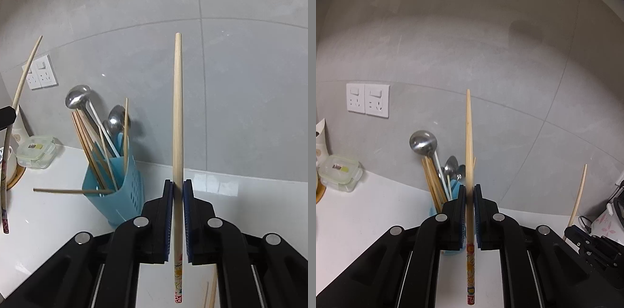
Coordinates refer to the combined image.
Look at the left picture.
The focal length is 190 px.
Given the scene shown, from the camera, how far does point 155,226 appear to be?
7.8cm

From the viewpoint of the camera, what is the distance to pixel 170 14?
22.9cm

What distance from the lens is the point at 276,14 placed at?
0.534ft

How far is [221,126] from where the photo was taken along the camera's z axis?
33.6 centimetres

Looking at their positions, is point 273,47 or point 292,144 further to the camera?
point 292,144

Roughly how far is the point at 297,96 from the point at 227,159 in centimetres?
20.3

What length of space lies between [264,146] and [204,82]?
6.95 inches

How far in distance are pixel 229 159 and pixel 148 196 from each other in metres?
0.20

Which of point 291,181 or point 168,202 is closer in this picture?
point 168,202

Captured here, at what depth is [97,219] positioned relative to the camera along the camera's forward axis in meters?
0.40

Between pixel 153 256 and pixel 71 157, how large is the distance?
23.37 inches

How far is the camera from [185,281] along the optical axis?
271 millimetres

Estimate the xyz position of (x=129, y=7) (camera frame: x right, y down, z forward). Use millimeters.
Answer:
(-51, -242, 242)

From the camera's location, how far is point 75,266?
0.171 ft

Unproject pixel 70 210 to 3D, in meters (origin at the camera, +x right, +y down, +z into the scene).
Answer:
(-0.217, 0.146, 0.434)

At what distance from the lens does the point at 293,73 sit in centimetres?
21.0

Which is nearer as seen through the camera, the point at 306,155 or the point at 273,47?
the point at 273,47
